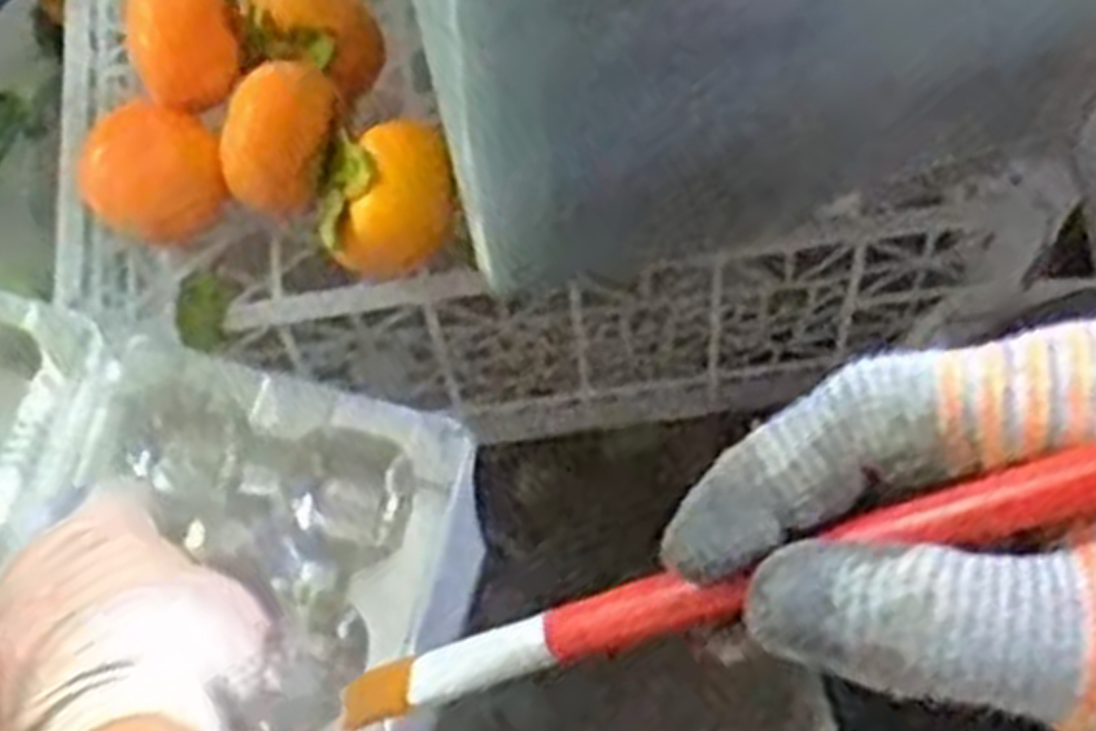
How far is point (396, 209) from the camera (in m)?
0.612
